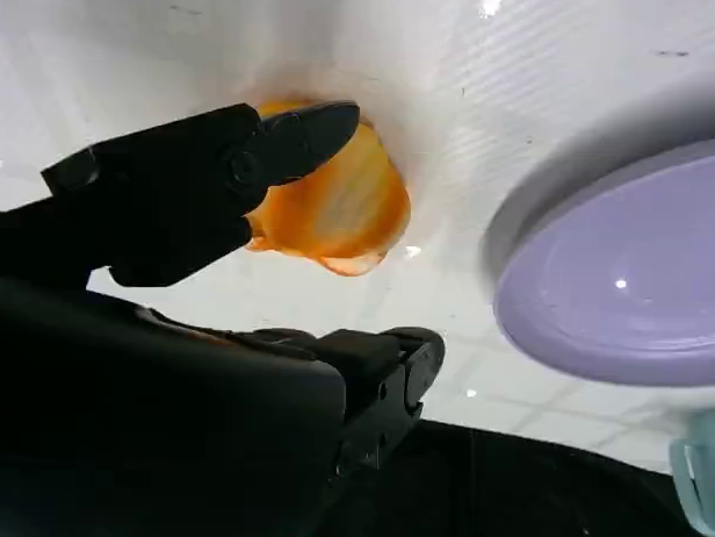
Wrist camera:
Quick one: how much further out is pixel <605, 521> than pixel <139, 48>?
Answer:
About 57.7 centimetres
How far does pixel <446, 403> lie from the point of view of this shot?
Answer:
About 43.4 centimetres
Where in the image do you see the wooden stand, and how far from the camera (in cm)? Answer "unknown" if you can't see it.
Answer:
unknown
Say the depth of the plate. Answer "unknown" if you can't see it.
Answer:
About 25.0 centimetres
